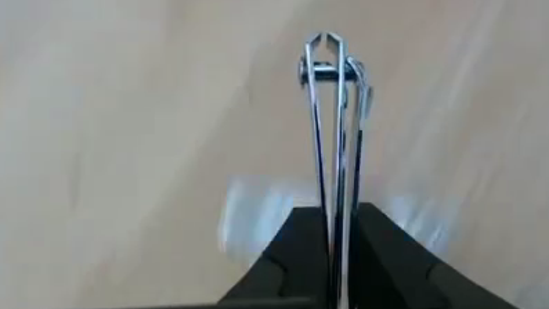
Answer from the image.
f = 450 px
How do point (177, 299) and point (2, 96) compare, which is closer to the camera?

point (177, 299)

Order point (10, 57) and point (458, 298) by distance to the camera: which is closest?

point (458, 298)

what depth is point (72, 189) at

0.175 metres

Estimate, in the real 3D scene, the distance from point (2, 96) to point (72, 189).

0.053 metres

Work out how far point (170, 71) is from the camera's viewpoint.

0.177 metres

What depth does the camera see point (180, 54) at?

0.178 metres

How far is point (180, 54) located from point (10, 57)?

0.075 metres

Point (458, 298) is how far from point (170, 71)?

0.143 metres

